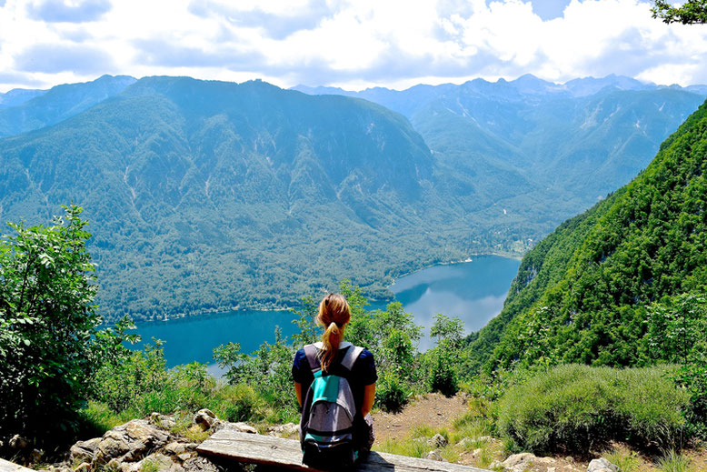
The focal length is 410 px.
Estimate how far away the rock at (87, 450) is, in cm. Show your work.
Endpoints: (70, 458), (101, 437)
True span ≈ 42.3 cm
Apparent span = √((101 - 70)² + (458 - 437)²) = 37 px
Depth = focal length · true span / apparent span = 410 · 42.3 / 37 = 468.7 cm
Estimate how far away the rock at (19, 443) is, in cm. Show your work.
Endpoints: (8, 442), (28, 442)
True span ≈ 22.1 cm
Apparent span = 28 - 8 = 20 px
Depth = focal length · true span / apparent span = 410 · 22.1 / 20 = 453.1 cm
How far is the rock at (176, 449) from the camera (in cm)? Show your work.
Endpoints: (164, 449), (185, 447)
True span ≈ 25.0 cm
Apparent span = √((185 - 164)² + (449 - 447)²) = 21 px
Depth = focal length · true span / apparent span = 410 · 25.0 / 21 = 488.1 cm
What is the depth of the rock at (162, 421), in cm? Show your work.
Endpoints: (148, 417), (175, 424)
True span ≈ 37.8 cm
Apparent span = √((175 - 148)² + (424 - 417)²) = 28 px
Depth = focal length · true span / apparent span = 410 · 37.8 / 28 = 553.5 cm
